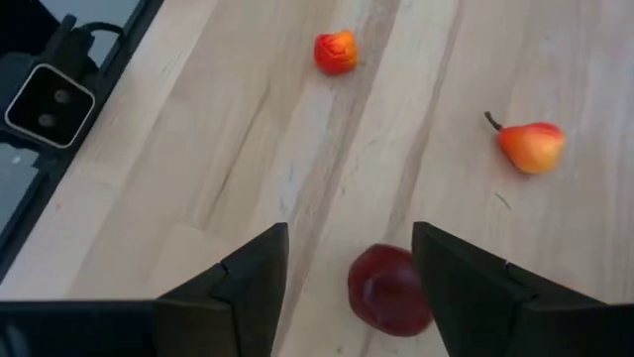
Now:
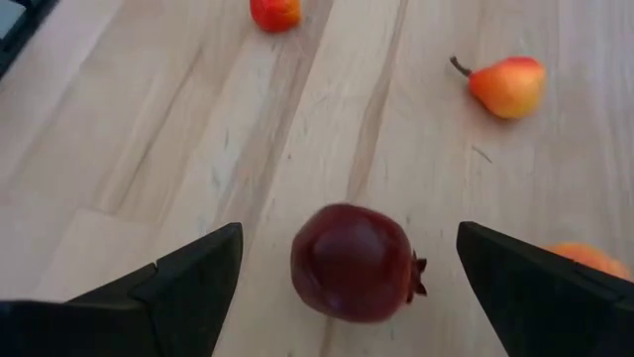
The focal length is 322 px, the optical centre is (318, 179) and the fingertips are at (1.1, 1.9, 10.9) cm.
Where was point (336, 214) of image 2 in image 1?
[386, 255]
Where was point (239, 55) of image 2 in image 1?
[301, 94]
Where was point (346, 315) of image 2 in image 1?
[387, 329]
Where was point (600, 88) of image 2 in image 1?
[615, 145]
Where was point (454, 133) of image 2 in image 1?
[481, 180]
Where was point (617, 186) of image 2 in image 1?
[614, 239]
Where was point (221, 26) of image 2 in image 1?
[286, 64]
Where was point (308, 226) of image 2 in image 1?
[362, 260]
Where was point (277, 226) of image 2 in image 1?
[332, 248]
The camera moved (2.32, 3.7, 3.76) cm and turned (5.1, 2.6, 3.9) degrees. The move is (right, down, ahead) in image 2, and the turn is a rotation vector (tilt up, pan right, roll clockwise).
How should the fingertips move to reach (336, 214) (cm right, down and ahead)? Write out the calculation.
Match in image 1: (386, 255)
Lens distortion: small
Without the rotation = (386, 255) rotated by (-5.1, -2.6, -3.9) degrees = (378, 281)
Disparity in y = 281 − 214 = 67 px
Pixels from centre = 281 − 179 = 102 px
Depth = (focal length × move down − pixels from centre × move ahead) / disparity = (322 × 3.7 − 102 × 3.76) / 67 = (1191.4 − 383.52) / 67 = 807.88 / 67 = 12.1 cm
Right of the camera = (x − centre x) × depth / focal length = (336 − 318) × 12.1 / 322 = 0.7 cm
Down from the camera = (y − centre y) × depth / focal length = (214 − 179) × 12.1 / 322 = 1.3 cm
Offset = (right, down, depth) − fingertips = (0.7, 1.3, 12.1) − (1.1, 1.9, 10.9) = (-0.4, -0.6, 1.2) cm
Between the fingers? maybe
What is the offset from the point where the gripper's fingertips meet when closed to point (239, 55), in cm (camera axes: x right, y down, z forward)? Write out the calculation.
Match in image 1: (301, 94)
Lens distortion: small
Without the rotation = (301, 94) rotated by (-5.1, -2.6, -3.9) degrees = (282, 126)
Disparity in y = 126 − 55 = 71 px
Pixels from centre = 126 − 179 = -53 px
Depth = (focal length × move down − pixels from centre × move ahead) / disparity = (322 × 3.7 − (-53) × 3.76) / 71 = (1191.4 − (-199.28)) / 71 = 1390.68 / 71 = 19.6 cm
Right of the camera ≈ -4.9 cm
Down from the camera ≈ -7.7 cm
Offset = (right, down, depth) − fingertips = (-4.9, -7.7, 19.6) − (1.1, 1.9, 10.9) = (-6.0, -9.6, 8.7) cm
Between the fingers? no
